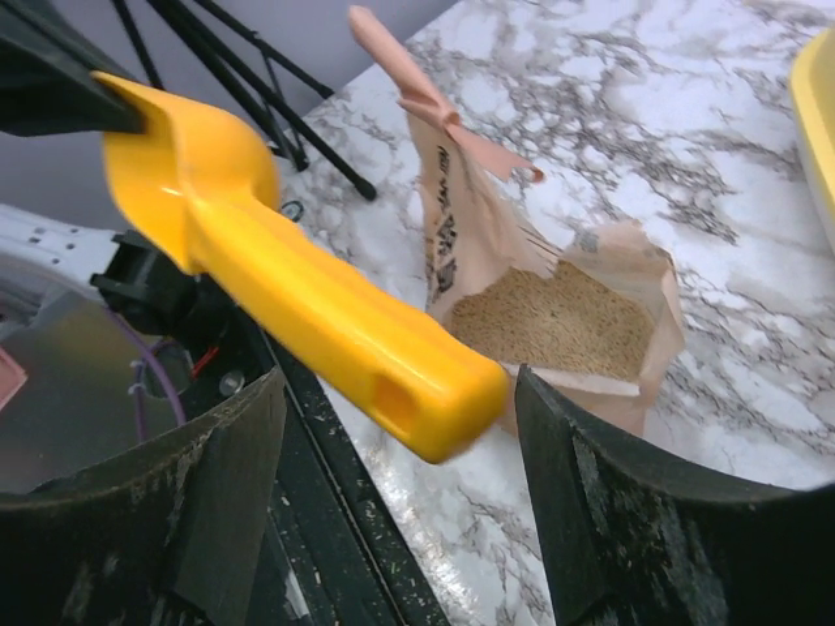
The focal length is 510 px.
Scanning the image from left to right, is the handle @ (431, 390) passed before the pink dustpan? no
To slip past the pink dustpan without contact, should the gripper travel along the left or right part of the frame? right
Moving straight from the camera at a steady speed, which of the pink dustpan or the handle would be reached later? the pink dustpan
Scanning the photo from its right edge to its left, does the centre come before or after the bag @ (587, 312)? after
